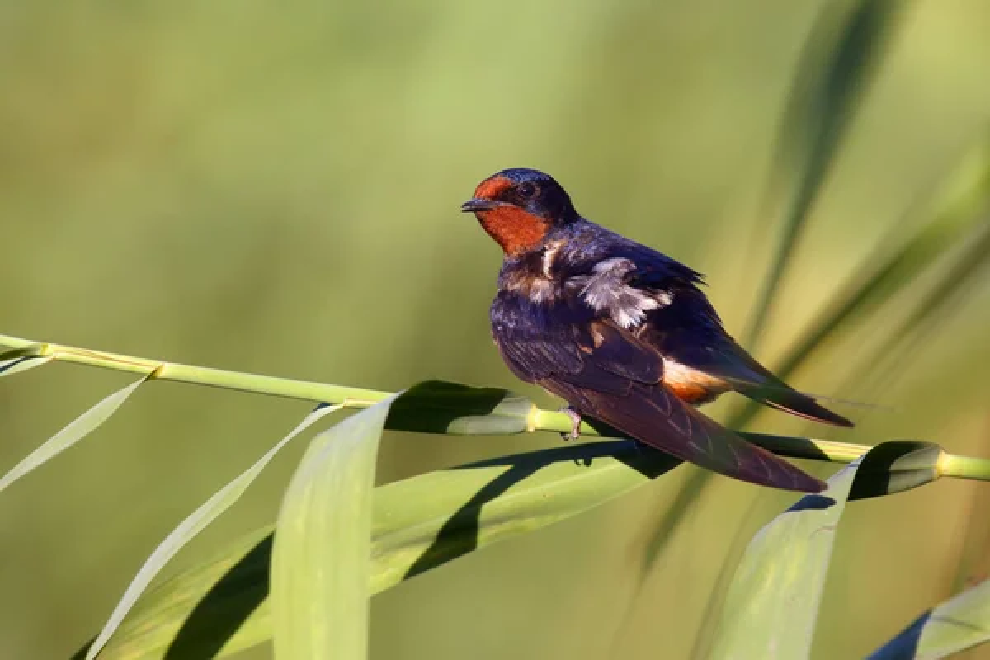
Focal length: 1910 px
[request] Estimate the distance between the camera and the barn swallow seen at (622, 334). (in mm) A rough figure will do. Number only.
[reply] 539
[request] Does the barn swallow seen at (622, 334) have a width larger than 20 mm?
[reply] Yes
